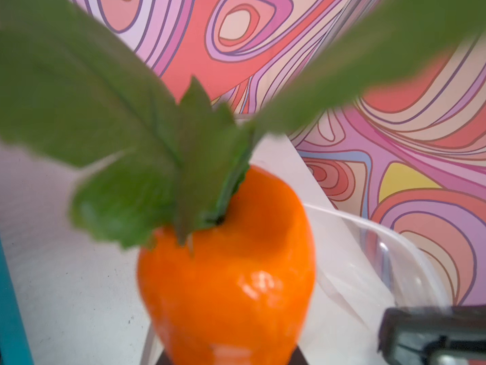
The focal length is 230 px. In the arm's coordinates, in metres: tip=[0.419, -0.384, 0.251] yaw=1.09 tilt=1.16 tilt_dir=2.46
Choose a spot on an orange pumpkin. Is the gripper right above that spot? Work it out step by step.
Orange pumpkin: at (231, 344)
Spot straight below the gripper: (228, 320)
Error right in the picture: about -0.016 m
Error up in the picture: about -0.011 m
Picture right, in the arm's axes = (cos(yaw), sin(yaw)) = (cos(1.09), sin(1.09)) = (0.462, 0.887)
Picture up, in the arm's axes = (-sin(yaw), cos(yaw)) = (-0.887, 0.462)
Move = error right * picture right + error up * picture up = -0.016 * (0.462, 0.887) + (-0.011) * (-0.887, 0.462) = (0.002, -0.019) m
Goal = tip + move = (0.419, -0.384) + (0.002, -0.019) = (0.421, -0.403) m
Length of the move = sqrt(0.002^2 + (-0.019)^2) = 0.019 m
Lined up (within 0.02 m)? 0.019 < 0.02, so yes
